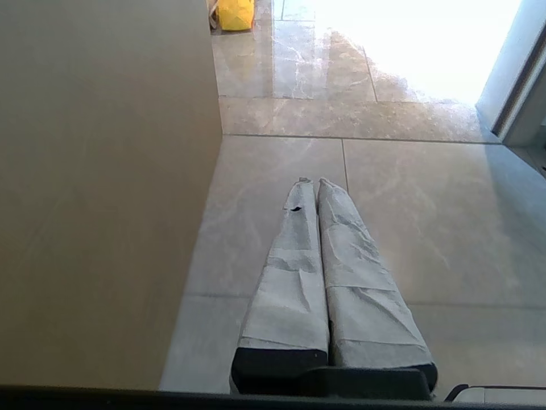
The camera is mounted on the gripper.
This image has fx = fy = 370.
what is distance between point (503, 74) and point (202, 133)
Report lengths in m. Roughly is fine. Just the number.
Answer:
1.03
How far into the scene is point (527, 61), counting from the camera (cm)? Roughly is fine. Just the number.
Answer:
111
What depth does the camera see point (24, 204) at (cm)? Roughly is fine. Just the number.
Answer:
34
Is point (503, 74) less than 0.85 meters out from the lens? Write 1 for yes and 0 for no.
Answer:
0
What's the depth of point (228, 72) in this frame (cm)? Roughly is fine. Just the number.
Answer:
162
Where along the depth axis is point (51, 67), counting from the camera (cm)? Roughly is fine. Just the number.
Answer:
37
